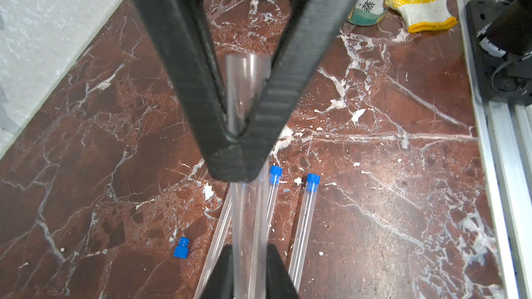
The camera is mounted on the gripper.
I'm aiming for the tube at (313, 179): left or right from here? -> Right.
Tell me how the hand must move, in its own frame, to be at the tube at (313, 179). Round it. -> Right by 3 in, down by 3 in, forward by 6 in.
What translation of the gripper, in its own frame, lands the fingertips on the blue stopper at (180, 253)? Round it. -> Left by 3 in, down by 5 in, forward by 4 in.
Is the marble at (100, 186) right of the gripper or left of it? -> Left.
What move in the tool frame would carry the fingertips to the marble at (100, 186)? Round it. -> Left by 9 in, down by 4 in, forward by 7 in.
